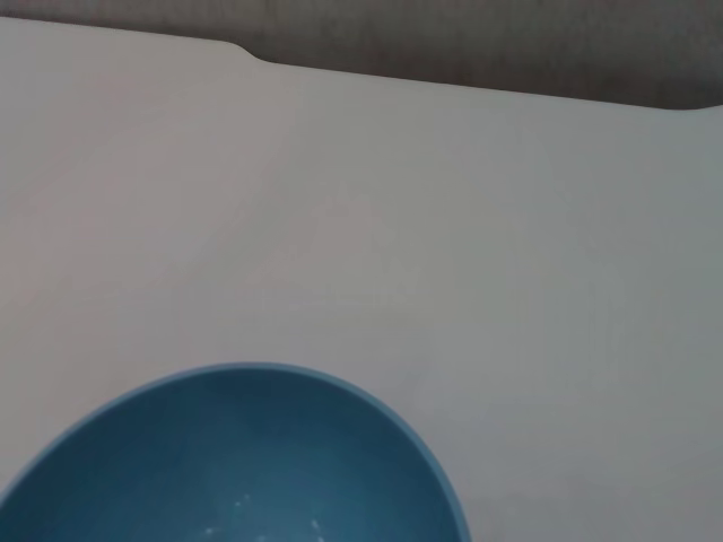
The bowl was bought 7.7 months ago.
- Quick one: depth of the point at (96, 89)? Tell me briefly.
- About 542 millimetres from the camera.
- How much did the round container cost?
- I can't tell its price from the photo.
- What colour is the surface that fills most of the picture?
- Light grey or off-white
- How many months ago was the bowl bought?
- 7.7 months ago
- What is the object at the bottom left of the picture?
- It is a blue bowl, partly cut off by the edge of the picture.
